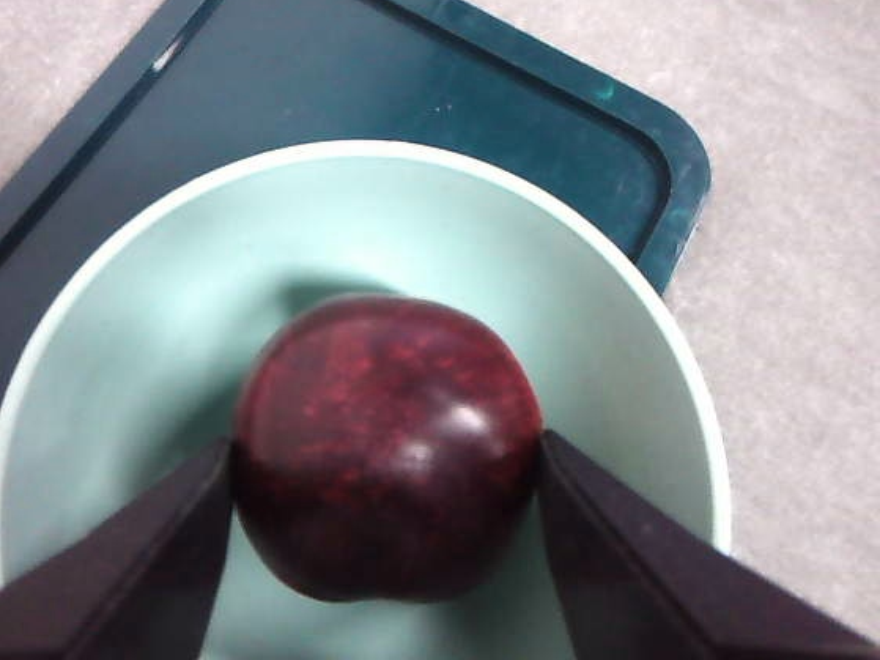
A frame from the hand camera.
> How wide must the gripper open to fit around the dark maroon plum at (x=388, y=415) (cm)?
4.8 cm.
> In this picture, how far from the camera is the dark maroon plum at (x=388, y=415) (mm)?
108 mm.
